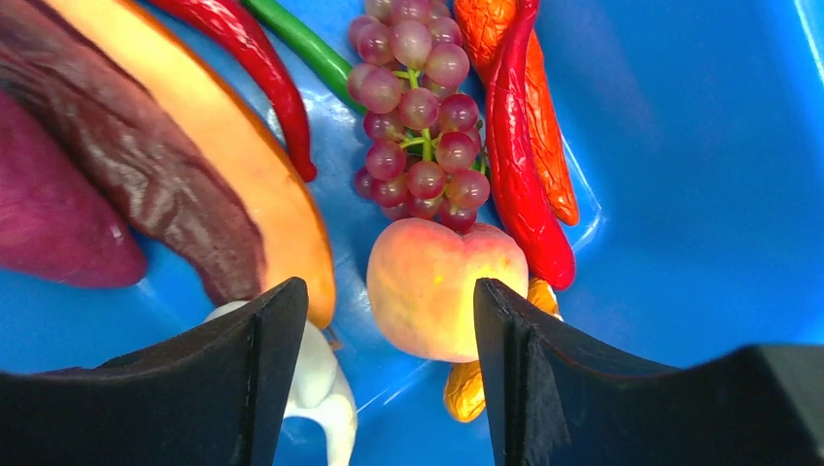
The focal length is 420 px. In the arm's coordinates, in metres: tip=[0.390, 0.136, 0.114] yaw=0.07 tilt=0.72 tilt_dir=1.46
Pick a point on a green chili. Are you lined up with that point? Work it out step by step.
Green chili: pixel (306, 43)
Spot straight below the gripper: (376, 257)
Error right in the picture ≈ -0.029 m
Error up in the picture ≈ 0.098 m
Picture right, in the arm's axes = (cos(yaw), sin(yaw)) = (cos(0.07), sin(0.07)) = (0.998, 0.070)
Picture up, in the arm's axes = (-sin(yaw), cos(yaw)) = (-0.070, 0.998)
Move = error right * picture right + error up * picture up = -0.029 * (0.998, 0.070) + 0.098 * (-0.070, 0.998) = (-0.036, 0.096) m
Target = tip + move = (0.390, 0.136) + (-0.036, 0.096) = (0.354, 0.232) m
Length of the move = sqrt((-0.036)^2 + 0.096^2) = 0.103 m
Lined up (within 0.02 m)? 0.103 >= 0.02, so no
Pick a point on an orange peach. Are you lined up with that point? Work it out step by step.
Orange peach: pixel (442, 282)
Spot straight below the gripper: (376, 257)
Error right in the picture ≈ 0.026 m
Error up in the picture ≈ -0.008 m
Picture right, in the arm's axes = (cos(yaw), sin(yaw)) = (cos(0.07), sin(0.07)) = (0.998, 0.070)
Picture up, in the arm's axes = (-sin(yaw), cos(yaw)) = (-0.070, 0.998)
Move = error right * picture right + error up * picture up = 0.026 * (0.998, 0.070) + (-0.008) * (-0.070, 0.998) = (0.027, -0.006) m
Target = tip + move = (0.390, 0.136) + (0.027, -0.006) = (0.417, 0.130) m
Length of the move = sqrt(0.027^2 + (-0.006)^2) = 0.028 m
Lined up (within 0.02 m)? 0.028 >= 0.02, so no
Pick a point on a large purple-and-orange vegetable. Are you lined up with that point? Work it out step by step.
Large purple-and-orange vegetable: pixel (147, 174)
Spot straight below the gripper: (376, 257)
Error right in the picture ≈ -0.101 m
Error up in the picture ≈ 0.038 m
Picture right, in the arm's axes = (cos(yaw), sin(yaw)) = (cos(0.07), sin(0.07)) = (0.998, 0.070)
Picture up, in the arm's axes = (-sin(yaw), cos(yaw)) = (-0.070, 0.998)
Move = error right * picture right + error up * picture up = -0.101 * (0.998, 0.070) + 0.038 * (-0.070, 0.998) = (-0.103, 0.031) m
Target = tip + move = (0.390, 0.136) + (-0.103, 0.031) = (0.287, 0.167) m
Length of the move = sqrt((-0.103)^2 + 0.031^2) = 0.108 m
Lined up (within 0.02 m)? 0.108 >= 0.02, so no
